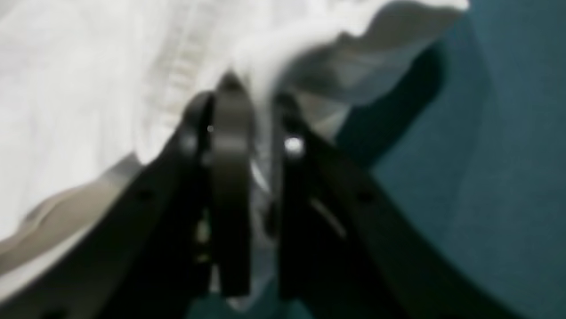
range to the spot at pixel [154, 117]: 132 mm
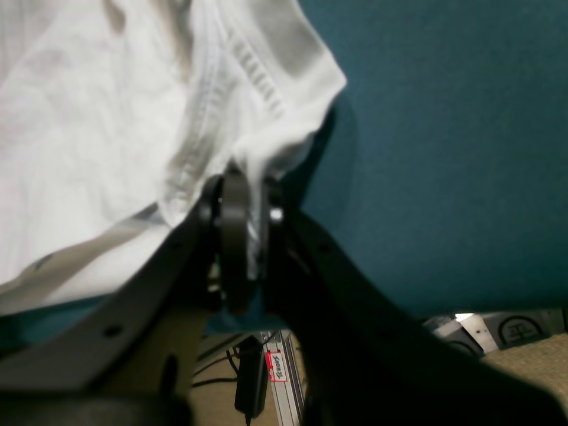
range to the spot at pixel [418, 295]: 121 mm
